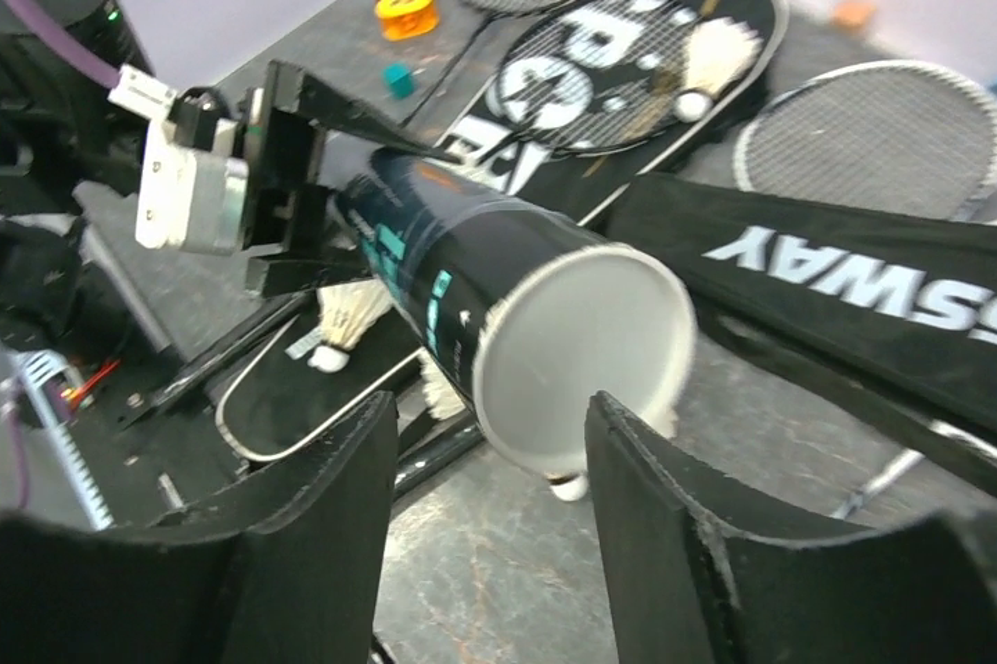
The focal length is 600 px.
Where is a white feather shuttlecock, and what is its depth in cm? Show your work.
Pixel: (722, 42)
Edges: (687, 48), (727, 84)
Span in pixels = √((727 - 687)² + (84 - 48)²) = 54 px
Physical span ≈ 5.2 cm
Distance = focal length · physical span / span in pixels = 600 · 5.2 / 54 = 57.8 cm
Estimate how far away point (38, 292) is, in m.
0.46
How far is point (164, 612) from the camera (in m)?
0.05
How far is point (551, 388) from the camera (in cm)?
16.3
